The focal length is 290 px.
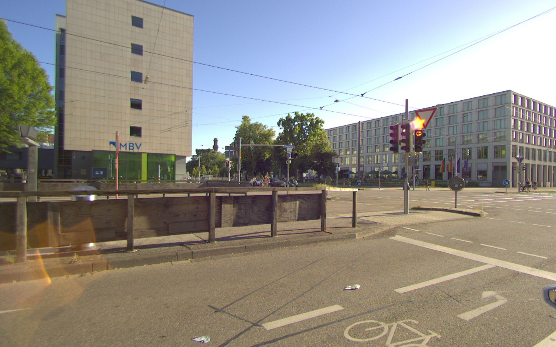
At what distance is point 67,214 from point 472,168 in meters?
90.2

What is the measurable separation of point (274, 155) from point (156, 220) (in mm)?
67686

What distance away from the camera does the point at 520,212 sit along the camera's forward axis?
12241 millimetres

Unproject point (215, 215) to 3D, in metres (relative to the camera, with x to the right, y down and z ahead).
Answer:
(-1.29, 0.77, 5.72)

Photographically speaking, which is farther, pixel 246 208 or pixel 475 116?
pixel 475 116

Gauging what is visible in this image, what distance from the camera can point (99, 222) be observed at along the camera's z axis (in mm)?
4727

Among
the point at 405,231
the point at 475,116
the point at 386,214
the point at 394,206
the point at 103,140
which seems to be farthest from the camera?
the point at 475,116

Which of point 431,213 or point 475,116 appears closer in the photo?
point 431,213

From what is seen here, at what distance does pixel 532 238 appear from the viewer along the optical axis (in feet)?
23.7

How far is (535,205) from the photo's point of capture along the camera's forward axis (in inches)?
595

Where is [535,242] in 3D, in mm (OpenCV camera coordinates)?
(6092, 1537, 6792)

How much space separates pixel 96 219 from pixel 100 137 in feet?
114

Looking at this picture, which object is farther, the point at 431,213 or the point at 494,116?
the point at 494,116

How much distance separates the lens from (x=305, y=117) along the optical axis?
66702mm

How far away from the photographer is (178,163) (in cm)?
3861

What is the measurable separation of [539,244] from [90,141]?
128 feet

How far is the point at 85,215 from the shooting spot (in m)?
4.64

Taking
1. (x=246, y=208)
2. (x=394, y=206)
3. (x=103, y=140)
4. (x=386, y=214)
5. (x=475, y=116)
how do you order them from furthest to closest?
(x=475, y=116), (x=103, y=140), (x=394, y=206), (x=386, y=214), (x=246, y=208)

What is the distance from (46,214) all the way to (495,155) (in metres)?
88.9

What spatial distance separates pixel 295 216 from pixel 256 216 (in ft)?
3.33

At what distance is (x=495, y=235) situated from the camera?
7.35 m

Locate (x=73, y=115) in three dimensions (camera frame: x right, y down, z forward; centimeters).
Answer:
(-2352, -655, 3244)

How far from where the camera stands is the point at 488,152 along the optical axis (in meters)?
73.0
